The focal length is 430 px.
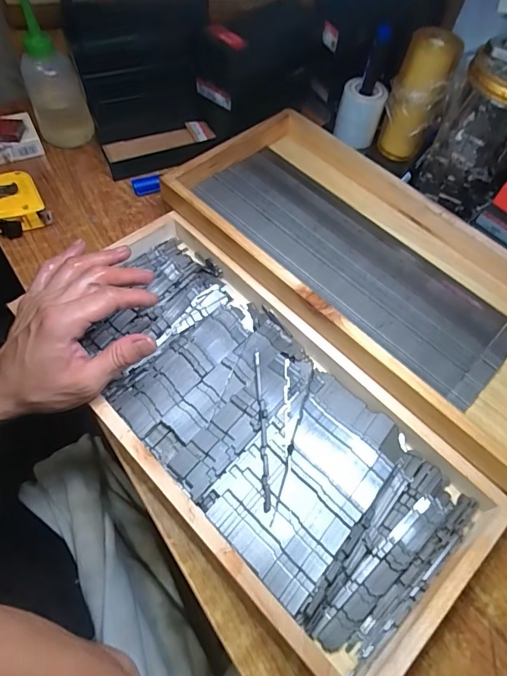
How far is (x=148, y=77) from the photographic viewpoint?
1.749ft

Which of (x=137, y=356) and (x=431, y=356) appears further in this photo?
(x=431, y=356)

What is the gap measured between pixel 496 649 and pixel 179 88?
660 mm

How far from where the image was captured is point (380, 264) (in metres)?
0.448

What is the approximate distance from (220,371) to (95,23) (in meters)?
0.392

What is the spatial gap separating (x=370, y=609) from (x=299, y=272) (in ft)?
0.966

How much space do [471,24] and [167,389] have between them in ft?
1.834

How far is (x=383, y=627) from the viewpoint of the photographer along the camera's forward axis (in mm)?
306

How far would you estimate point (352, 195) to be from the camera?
0.509m

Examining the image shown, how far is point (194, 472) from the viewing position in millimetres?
344

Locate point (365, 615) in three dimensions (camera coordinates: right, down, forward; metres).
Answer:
(0.082, 0.204, 0.308)

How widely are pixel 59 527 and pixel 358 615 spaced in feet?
1.227

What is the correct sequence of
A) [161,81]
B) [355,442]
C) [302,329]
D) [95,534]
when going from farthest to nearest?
[161,81]
[95,534]
[302,329]
[355,442]

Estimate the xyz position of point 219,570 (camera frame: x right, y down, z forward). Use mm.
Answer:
(-26, 179, 325)

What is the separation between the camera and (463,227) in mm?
451

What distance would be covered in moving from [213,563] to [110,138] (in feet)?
1.703

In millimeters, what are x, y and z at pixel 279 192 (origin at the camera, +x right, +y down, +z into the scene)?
(29, -165, 495)

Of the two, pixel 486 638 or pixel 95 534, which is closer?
pixel 486 638

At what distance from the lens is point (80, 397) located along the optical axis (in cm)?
34.0

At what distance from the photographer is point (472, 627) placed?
315 millimetres

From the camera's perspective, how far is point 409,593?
0.318 m

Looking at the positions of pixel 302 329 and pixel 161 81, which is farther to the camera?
pixel 161 81

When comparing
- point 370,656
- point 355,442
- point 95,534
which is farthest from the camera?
point 95,534
